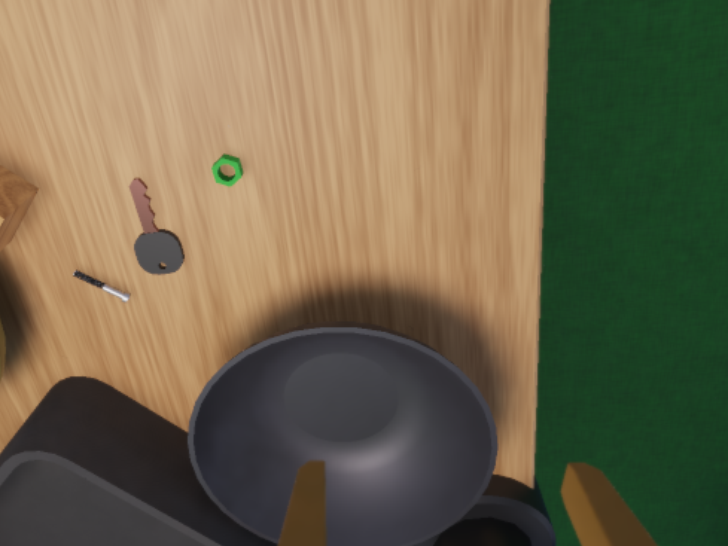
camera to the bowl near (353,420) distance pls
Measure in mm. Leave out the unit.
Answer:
370
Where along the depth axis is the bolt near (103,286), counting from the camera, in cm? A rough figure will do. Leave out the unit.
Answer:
32
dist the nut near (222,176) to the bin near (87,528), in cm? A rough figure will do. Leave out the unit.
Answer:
28
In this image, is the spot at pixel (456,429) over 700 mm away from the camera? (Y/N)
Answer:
N
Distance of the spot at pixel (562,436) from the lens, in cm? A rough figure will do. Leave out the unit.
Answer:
142
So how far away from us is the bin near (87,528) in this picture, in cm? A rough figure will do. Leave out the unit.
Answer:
42
